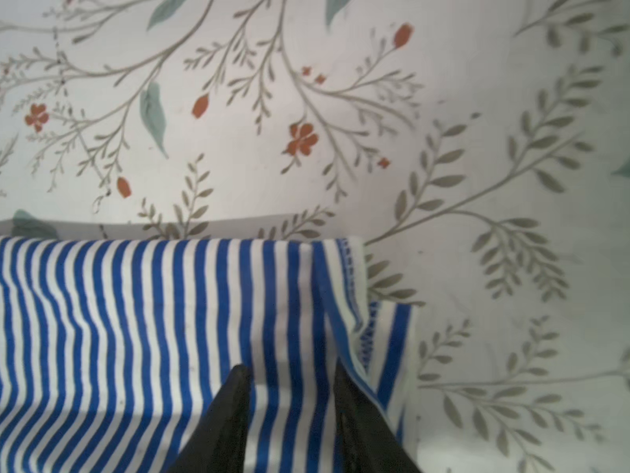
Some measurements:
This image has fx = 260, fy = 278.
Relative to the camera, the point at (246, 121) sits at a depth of 11 centimeters.
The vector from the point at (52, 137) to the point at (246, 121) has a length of 10 centimeters.
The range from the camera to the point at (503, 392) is 10 centimeters.
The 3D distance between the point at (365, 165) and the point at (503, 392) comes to 9 centimeters.
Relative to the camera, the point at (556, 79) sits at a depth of 10 centimeters.
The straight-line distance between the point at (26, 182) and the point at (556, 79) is 23 centimeters.
